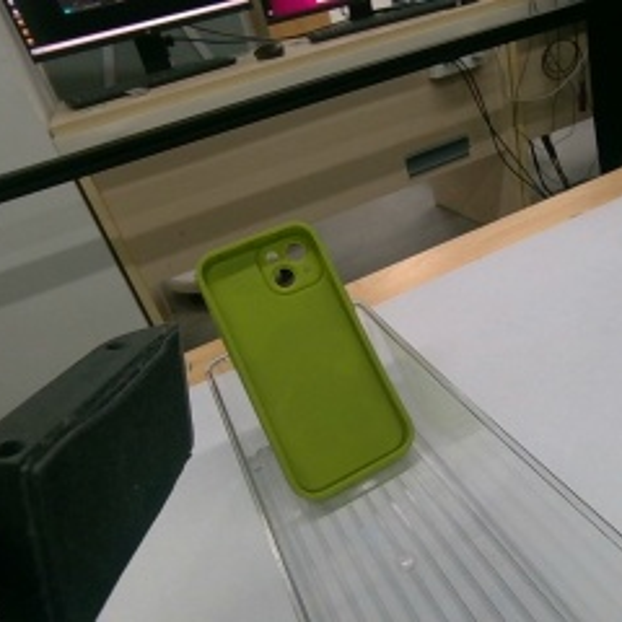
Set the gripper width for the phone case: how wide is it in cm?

7.4 centimeters

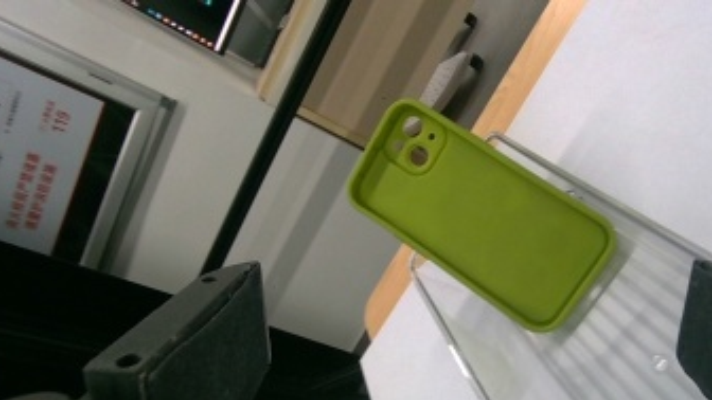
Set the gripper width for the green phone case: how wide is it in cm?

7.4 centimeters

